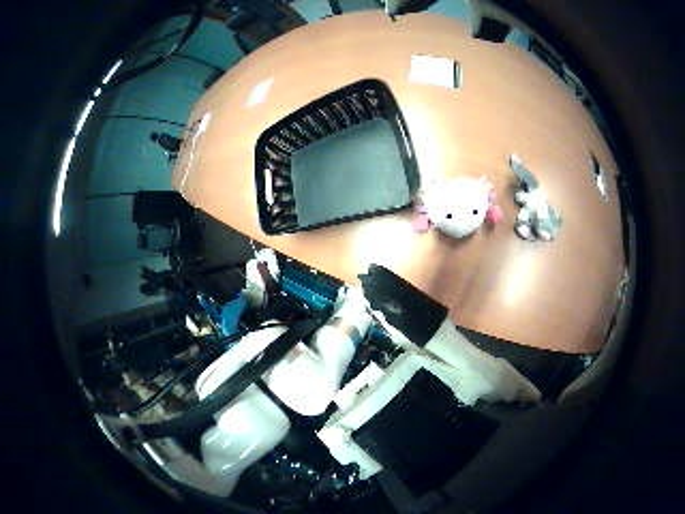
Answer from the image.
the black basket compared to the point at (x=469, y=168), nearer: the point at (x=469, y=168)
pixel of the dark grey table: no dark grey table in view
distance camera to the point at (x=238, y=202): 61.8cm
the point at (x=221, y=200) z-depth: 68.5cm
